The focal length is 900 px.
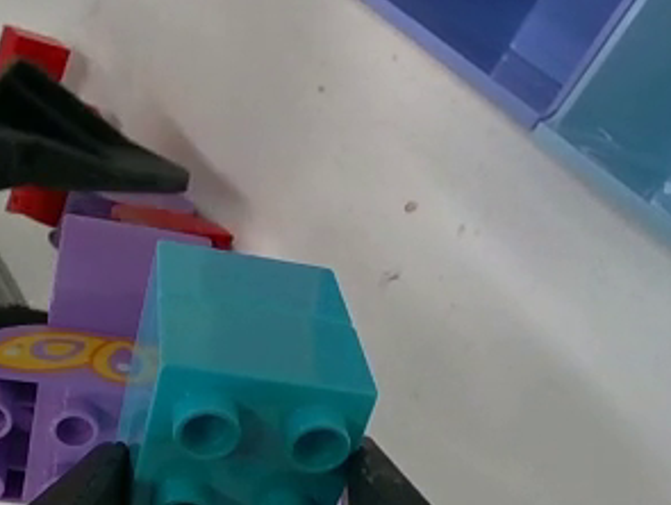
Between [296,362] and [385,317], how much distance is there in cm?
21.6

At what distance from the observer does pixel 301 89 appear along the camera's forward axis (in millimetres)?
385

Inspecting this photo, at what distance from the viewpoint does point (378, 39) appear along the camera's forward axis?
1.178ft

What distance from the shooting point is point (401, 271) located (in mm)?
340

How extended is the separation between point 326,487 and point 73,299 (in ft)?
0.25

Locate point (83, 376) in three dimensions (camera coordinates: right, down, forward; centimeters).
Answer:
(-4.7, 2.3, 16.4)

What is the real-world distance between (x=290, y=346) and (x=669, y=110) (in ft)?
0.53

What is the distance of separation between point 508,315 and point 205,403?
0.20m

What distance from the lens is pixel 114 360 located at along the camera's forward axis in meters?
0.17

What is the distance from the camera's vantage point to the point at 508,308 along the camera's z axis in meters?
0.31

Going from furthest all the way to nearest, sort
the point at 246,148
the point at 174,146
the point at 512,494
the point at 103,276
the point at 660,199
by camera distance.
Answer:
1. the point at 174,146
2. the point at 246,148
3. the point at 512,494
4. the point at 660,199
5. the point at 103,276

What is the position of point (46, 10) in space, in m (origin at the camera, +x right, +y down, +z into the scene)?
(-0.171, -0.142, 0.534)

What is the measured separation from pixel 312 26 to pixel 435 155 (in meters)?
0.09

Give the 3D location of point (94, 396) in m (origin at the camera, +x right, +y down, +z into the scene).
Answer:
(-0.045, 0.027, 0.163)

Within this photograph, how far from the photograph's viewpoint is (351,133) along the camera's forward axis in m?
0.36

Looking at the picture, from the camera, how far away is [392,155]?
34.9 centimetres

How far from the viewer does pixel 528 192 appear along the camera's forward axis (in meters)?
0.31

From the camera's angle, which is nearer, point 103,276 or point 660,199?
point 103,276

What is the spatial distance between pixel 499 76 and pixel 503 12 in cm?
6.7

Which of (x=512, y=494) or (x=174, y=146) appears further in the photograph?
(x=174, y=146)

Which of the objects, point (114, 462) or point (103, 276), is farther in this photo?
point (103, 276)

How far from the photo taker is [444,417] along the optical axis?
321 mm

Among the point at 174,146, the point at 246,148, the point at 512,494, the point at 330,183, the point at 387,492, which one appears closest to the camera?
the point at 387,492
